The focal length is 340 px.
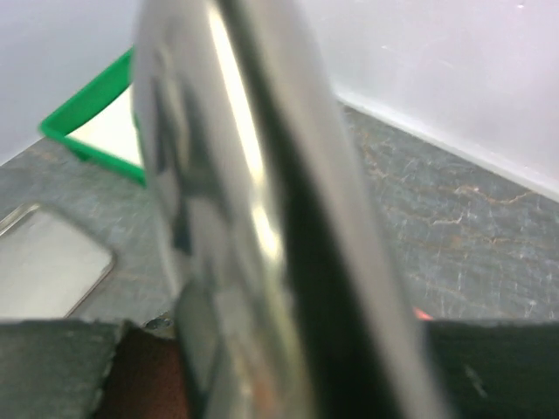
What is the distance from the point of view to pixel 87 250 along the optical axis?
45.0 cm

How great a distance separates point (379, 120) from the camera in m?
0.56

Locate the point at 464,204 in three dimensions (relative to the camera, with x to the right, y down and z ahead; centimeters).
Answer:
(25.4, -0.8, 46.2)

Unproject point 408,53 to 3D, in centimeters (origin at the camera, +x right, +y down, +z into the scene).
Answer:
(18.4, -22.2, 47.9)

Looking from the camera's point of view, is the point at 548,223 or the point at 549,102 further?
the point at 548,223

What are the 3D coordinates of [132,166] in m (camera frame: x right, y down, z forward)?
(-0.189, -0.057, 0.442)

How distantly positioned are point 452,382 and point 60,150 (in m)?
0.65

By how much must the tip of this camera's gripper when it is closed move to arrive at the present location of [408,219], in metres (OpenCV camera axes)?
(0.175, -0.008, 0.304)

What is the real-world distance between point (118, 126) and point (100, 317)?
1.020 ft

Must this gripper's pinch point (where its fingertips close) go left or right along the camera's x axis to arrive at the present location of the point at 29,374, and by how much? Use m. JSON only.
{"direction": "left", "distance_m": 0.021}

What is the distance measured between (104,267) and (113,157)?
0.477 ft

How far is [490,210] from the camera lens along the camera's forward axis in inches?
17.90

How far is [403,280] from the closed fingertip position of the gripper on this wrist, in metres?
0.31

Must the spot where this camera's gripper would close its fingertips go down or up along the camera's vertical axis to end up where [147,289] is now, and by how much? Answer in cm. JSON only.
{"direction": "down", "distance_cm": 7.7}

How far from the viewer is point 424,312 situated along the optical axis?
1.269ft

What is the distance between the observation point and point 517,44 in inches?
15.42

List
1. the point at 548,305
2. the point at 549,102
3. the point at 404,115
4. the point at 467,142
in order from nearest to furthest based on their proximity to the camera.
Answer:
the point at 548,305 < the point at 549,102 < the point at 467,142 < the point at 404,115

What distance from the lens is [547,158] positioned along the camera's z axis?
459 mm

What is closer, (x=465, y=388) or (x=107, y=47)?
(x=465, y=388)

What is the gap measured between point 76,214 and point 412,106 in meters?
0.53

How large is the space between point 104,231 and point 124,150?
0.14 m

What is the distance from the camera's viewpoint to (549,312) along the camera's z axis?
14.99 inches

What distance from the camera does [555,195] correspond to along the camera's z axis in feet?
1.54

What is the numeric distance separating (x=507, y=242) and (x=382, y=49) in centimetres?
31.8

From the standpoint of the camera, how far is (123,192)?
0.50 meters

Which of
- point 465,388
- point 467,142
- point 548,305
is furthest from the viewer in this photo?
point 467,142

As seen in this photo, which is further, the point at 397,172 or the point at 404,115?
the point at 404,115
